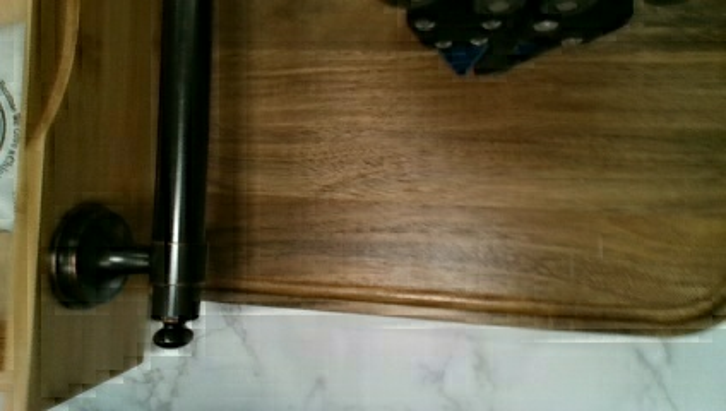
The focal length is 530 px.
please estimate depth for the point at (708, 237)
Give it in inches. approximately 10.9 inches
Can you tell me whether the point at (327, 122) or the point at (98, 52) is closer to the camera? the point at (98, 52)
Find the distance between the point at (216, 74) and the camera. Give it in inches. approximately 12.6 inches
